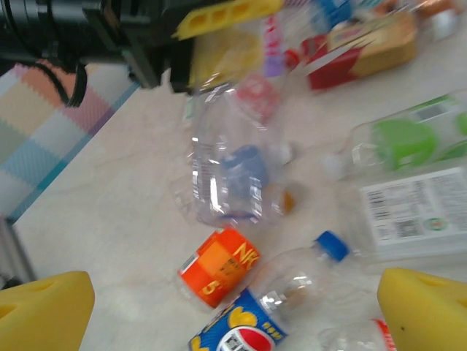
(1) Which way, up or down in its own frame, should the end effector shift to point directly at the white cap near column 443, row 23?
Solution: up
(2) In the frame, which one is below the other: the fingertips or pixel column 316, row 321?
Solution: pixel column 316, row 321
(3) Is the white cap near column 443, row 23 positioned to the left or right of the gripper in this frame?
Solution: right
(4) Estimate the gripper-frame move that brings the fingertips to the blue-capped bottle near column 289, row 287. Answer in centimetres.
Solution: right by 5.7 cm, down by 15.3 cm, forward by 14.0 cm
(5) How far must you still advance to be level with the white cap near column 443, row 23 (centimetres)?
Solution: 33.3 cm
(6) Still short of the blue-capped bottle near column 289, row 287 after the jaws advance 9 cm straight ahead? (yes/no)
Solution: yes
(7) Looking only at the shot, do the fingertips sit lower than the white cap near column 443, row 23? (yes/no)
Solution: yes
